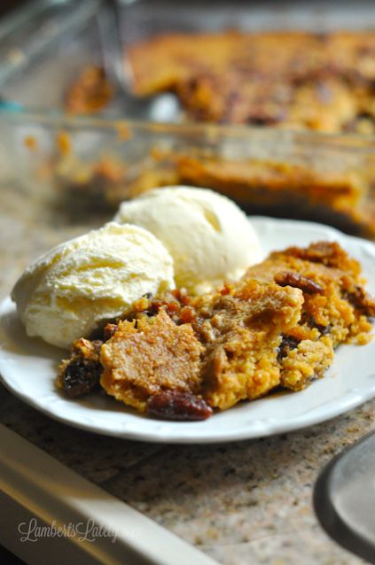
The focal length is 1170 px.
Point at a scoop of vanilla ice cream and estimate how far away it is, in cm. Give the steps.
Position in the image: (89, 281)
Endpoints: (20, 316), (162, 245)
Size in pixels = sqrt((162 - 20)**2 + (316 - 245)**2) = 159 px
Actual size ~ 7.0 cm
Distance = focal length * actual size / size in pixels = 1170 * 7.0 / 159 = 51.5 cm
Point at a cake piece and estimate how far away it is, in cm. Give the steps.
Position in the image: (244, 339)
Endpoints: (217, 407), (265, 284)
Size in pixels = sqrt((265 - 217)**2 + (407 - 284)**2) = 132 px
Actual size ~ 5.4 cm
Distance = focal length * actual size / size in pixels = 1170 * 5.4 / 132 = 47.9 cm
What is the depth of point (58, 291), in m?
0.51
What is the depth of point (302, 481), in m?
0.47
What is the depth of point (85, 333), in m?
0.51
